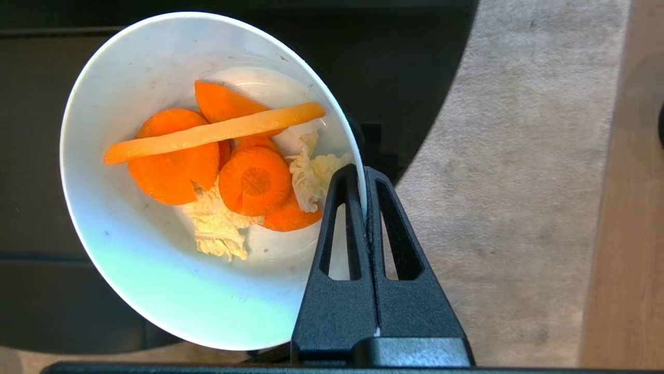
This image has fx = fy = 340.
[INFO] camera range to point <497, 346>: 0.79 m
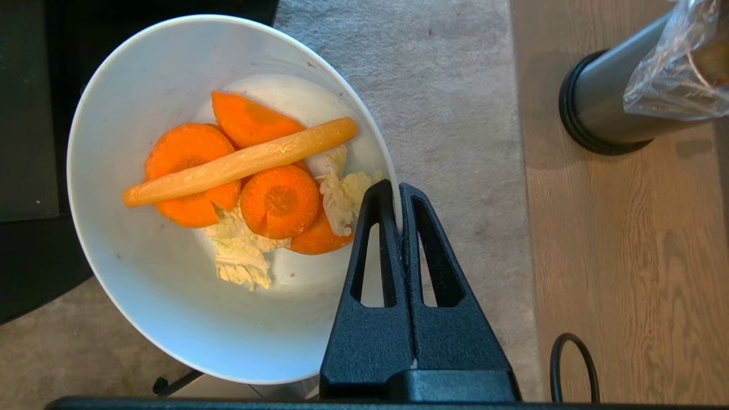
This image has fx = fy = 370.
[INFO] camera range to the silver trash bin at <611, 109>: 0.69 m
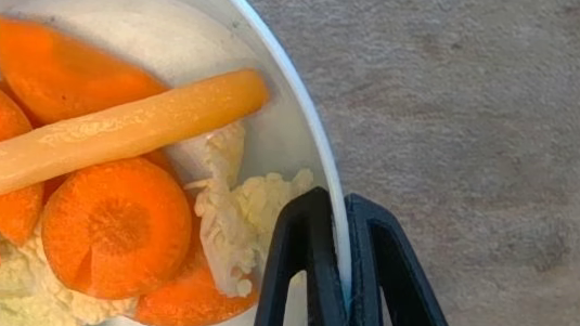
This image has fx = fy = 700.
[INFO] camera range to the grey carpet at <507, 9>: 0.71 m
